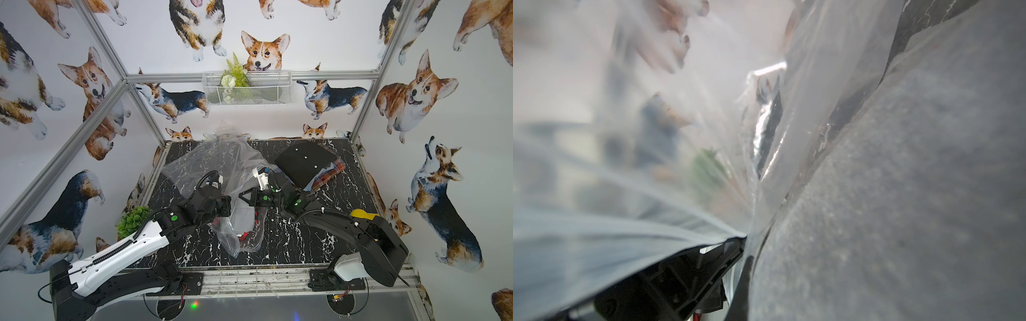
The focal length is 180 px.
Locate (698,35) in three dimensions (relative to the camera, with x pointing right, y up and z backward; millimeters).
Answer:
(-203, 379, -572)

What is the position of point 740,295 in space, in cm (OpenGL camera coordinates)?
(-0.8, -4.7, -6.9)

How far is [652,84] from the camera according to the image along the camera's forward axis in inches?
22.08

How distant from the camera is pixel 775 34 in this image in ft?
2.172

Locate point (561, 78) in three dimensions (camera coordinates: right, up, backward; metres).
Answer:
(-0.517, 0.203, -0.460)

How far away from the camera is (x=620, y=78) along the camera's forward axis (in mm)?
519

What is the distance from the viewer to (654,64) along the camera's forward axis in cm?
55.0

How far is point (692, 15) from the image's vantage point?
0.553m

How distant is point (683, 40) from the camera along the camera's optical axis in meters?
0.562

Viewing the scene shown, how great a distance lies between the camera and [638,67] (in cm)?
53.4

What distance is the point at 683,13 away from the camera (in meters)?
0.545

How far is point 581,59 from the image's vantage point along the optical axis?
1.538 ft
